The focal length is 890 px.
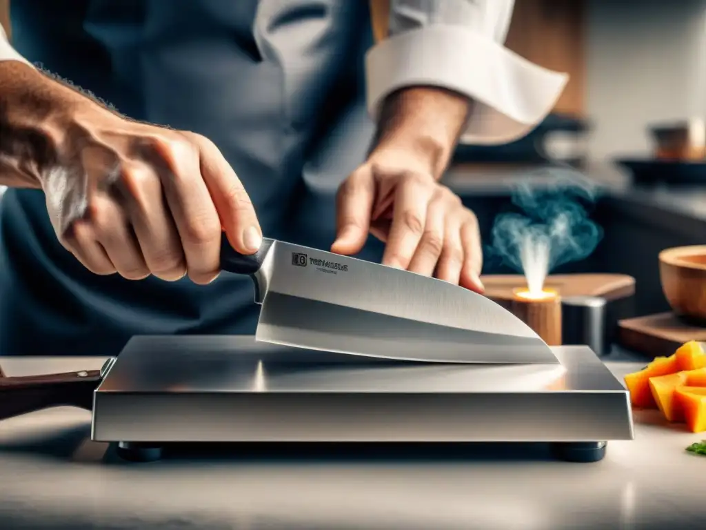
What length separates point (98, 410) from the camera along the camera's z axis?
71 centimetres

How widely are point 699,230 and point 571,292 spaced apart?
2.38ft

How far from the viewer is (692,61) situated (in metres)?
3.69

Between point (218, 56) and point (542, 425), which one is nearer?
point (542, 425)

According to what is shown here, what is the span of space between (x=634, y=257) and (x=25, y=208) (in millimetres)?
1565

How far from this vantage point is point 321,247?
1.35 metres

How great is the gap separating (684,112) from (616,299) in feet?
9.21

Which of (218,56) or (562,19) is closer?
(218,56)

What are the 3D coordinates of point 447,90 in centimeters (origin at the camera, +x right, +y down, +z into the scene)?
(14, -26, 130)

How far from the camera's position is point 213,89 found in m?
1.25

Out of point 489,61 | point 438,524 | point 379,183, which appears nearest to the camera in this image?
point 438,524

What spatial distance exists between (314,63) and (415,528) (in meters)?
0.83

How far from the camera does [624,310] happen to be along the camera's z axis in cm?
120

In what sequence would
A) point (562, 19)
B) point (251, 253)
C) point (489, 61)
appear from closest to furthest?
1. point (251, 253)
2. point (489, 61)
3. point (562, 19)

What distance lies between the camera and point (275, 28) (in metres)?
1.27

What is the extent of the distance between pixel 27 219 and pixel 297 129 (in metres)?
0.42

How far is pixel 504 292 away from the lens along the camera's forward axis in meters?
1.12

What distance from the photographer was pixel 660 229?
2.06 m

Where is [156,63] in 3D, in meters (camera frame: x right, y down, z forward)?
(-0.27, -0.28, 1.23)

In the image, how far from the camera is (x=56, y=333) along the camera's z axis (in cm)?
131

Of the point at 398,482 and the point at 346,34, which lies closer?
the point at 398,482

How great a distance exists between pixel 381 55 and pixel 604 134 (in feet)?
9.05

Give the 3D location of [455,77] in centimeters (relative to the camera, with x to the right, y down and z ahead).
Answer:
(15, -27, 126)
